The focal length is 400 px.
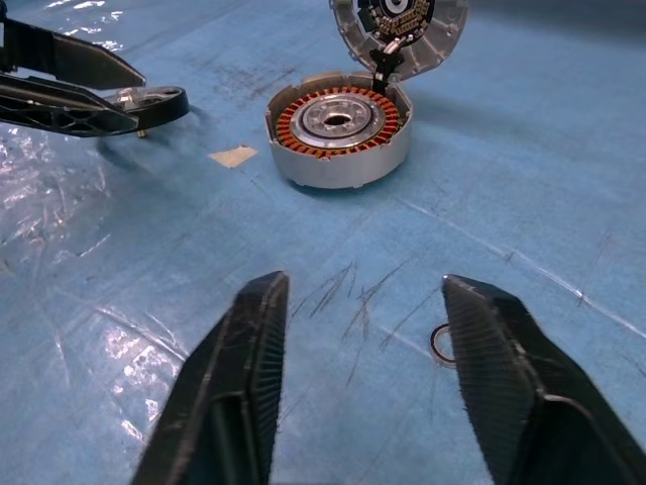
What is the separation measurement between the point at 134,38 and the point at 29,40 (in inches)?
9.30

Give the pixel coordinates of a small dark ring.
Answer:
(440, 343)

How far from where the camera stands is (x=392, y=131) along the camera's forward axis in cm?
24.4

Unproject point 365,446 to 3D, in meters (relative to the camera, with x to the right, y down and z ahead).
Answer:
(0.018, 0.080, 0.157)

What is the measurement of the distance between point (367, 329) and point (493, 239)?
8.5 cm

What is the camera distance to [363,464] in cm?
15.3

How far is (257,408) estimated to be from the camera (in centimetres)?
6.7

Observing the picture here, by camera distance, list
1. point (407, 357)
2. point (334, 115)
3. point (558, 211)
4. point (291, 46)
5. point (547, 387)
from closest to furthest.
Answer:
1. point (547, 387)
2. point (407, 357)
3. point (558, 211)
4. point (334, 115)
5. point (291, 46)

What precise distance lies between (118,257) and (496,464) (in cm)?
21.9

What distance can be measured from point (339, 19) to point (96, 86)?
16.7 cm

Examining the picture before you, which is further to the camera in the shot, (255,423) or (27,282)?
(27,282)

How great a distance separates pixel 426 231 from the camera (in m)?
0.22

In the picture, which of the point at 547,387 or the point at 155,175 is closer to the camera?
the point at 547,387

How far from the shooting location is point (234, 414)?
0.06m

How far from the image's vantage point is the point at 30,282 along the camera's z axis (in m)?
0.23

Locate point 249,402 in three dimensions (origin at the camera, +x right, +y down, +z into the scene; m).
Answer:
(-0.011, 0.025, 0.064)

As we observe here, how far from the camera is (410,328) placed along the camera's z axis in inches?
7.35

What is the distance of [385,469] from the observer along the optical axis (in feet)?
0.50
